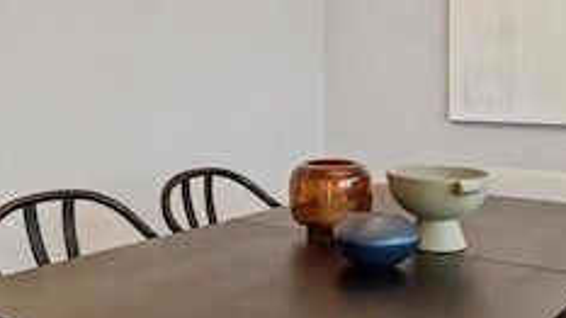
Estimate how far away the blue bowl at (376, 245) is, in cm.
160.9
